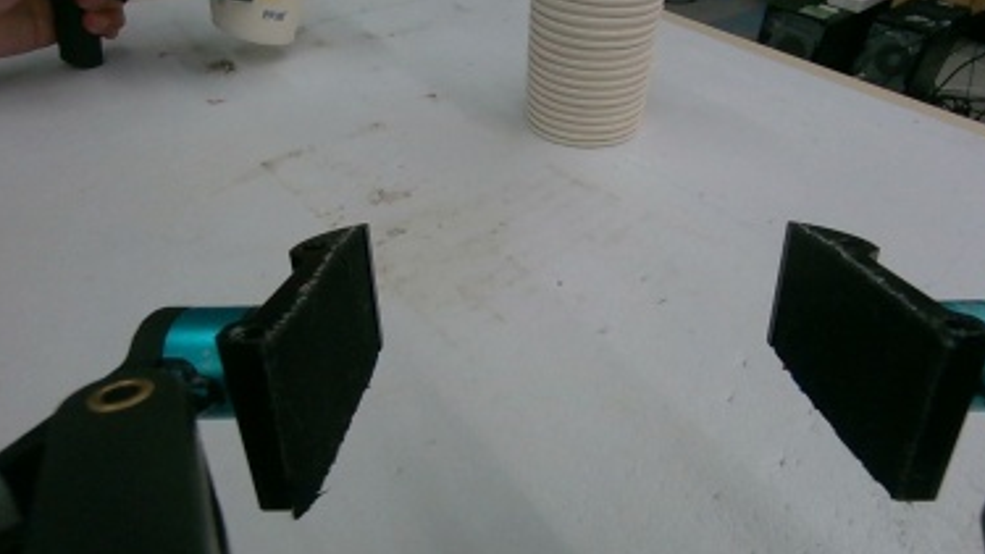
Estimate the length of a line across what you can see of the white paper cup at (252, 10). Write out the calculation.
Actual size ≈ 5.6 cm
Edge pixels: (211, 10), (300, 10)
Size in pixels = 300 - 211 = 89 px
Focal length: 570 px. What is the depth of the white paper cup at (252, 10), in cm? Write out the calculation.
Depth = focal length × actual size / size in pixels = 570 × 5.6 / 89 = 35.9 cm
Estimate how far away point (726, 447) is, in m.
0.193
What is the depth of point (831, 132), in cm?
35.7
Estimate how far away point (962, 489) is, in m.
0.185
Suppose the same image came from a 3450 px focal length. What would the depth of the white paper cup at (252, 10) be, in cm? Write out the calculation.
Depth = focal length × actual size / size in pixels = 3450 × 5.6 / 89 = 217.1 cm
